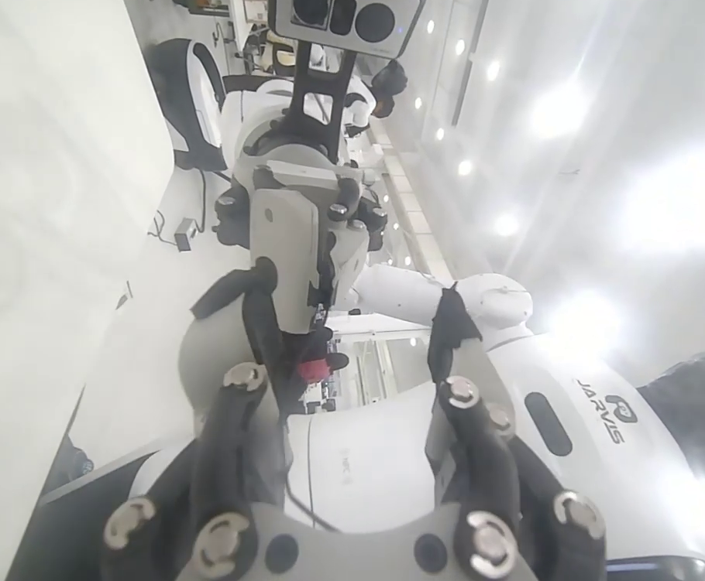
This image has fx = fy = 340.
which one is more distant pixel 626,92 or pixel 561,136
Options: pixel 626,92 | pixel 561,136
pixel 561,136
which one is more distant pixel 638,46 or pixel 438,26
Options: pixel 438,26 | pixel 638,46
pixel 438,26
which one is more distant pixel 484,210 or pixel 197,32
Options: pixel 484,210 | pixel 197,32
pixel 484,210
